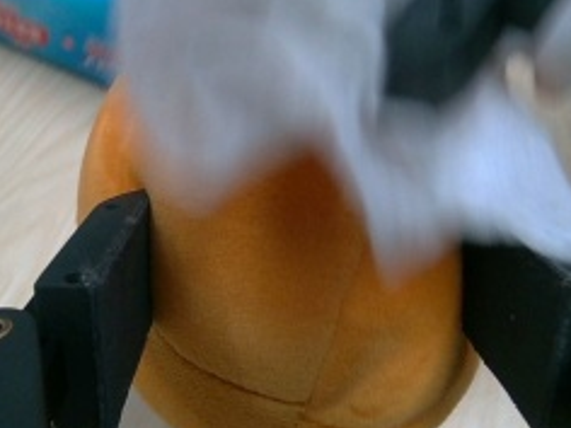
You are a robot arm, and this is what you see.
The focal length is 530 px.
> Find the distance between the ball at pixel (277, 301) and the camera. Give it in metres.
0.082
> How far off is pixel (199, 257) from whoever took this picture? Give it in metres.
0.083
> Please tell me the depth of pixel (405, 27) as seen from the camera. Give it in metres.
0.061
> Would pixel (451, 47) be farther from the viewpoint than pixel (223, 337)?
no
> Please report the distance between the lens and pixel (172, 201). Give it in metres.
0.085
